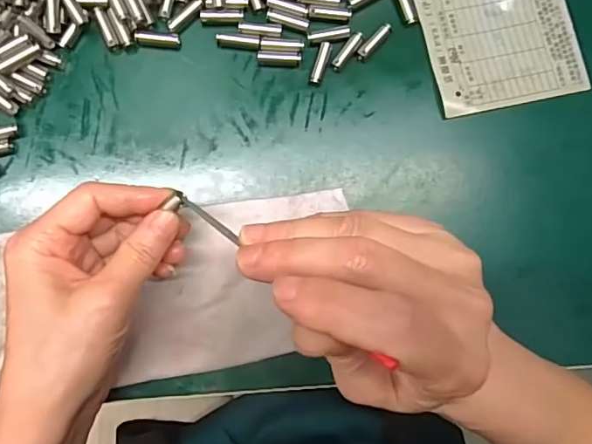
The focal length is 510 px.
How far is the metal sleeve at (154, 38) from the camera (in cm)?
29.4
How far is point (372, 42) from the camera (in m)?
0.294
